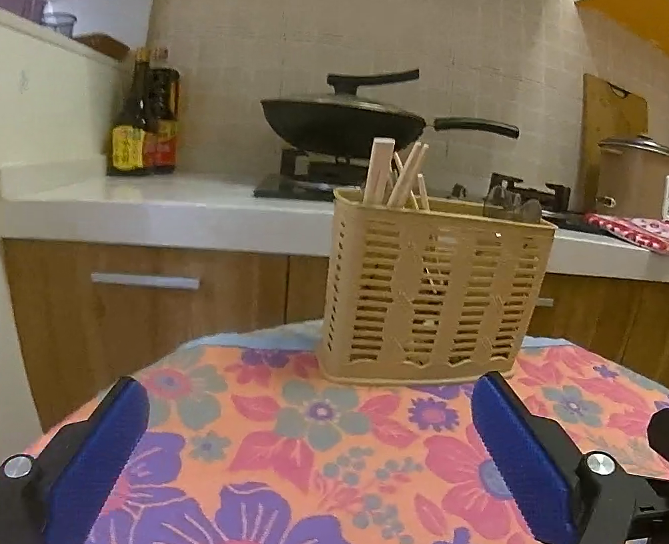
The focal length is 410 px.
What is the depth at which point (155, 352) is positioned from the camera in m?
0.49

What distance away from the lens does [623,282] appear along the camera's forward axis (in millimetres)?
548

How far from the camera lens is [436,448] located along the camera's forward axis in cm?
25.6

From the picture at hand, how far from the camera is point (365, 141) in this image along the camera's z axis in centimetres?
67.1

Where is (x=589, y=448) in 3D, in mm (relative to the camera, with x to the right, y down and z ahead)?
(200, 136, 252)

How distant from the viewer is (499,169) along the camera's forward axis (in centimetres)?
107.7

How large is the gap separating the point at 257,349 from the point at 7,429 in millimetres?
433

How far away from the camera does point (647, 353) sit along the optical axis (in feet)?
2.02

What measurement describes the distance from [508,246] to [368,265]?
11.5 cm

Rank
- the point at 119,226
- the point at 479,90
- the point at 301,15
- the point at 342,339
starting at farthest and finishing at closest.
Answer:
the point at 479,90
the point at 301,15
the point at 119,226
the point at 342,339

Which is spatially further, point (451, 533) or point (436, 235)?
point (436, 235)

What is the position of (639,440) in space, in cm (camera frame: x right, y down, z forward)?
(26.2, 14.2, 25.5)

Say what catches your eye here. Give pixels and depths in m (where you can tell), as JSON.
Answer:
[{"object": "red cloth", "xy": [641, 229]}, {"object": "black wok", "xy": [344, 119], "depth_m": 0.626}, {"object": "beige slotted utensil basket", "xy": [434, 292], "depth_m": 0.309}, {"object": "white kitchen counter", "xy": [152, 205], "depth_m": 0.427}, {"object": "brown pot", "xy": [637, 175], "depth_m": 0.820}, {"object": "floral cloth", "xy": [285, 492], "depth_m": 0.207}]

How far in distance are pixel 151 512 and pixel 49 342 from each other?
43.2 centimetres

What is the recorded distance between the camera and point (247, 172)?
1.00 metres

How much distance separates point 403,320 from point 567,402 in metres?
0.18

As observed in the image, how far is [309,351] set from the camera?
1.206 feet
